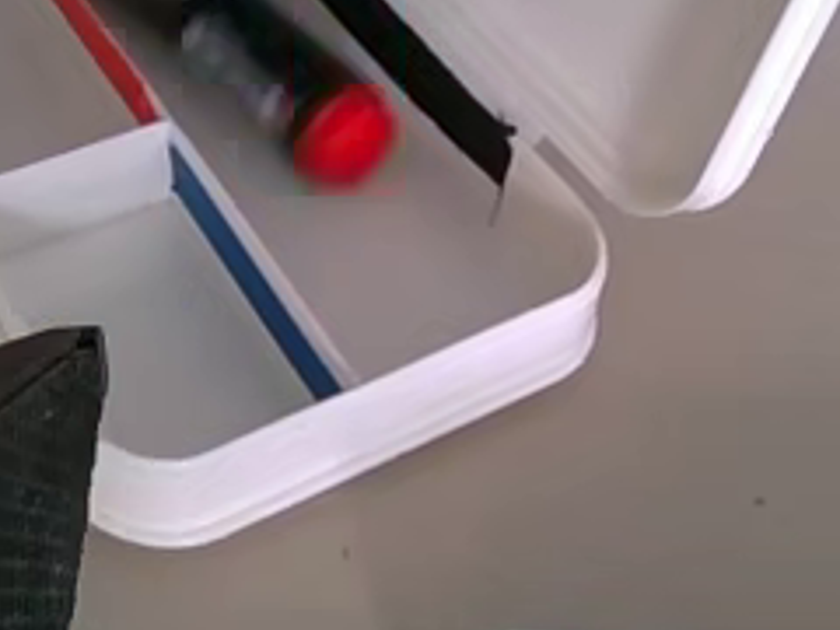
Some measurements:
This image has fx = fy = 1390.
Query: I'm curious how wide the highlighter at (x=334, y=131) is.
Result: Roughly 1.5 centimeters.
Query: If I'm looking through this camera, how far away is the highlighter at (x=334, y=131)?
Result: Roughly 21.4 centimeters.
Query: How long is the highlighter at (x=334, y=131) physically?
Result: Roughly 4.3 centimeters.
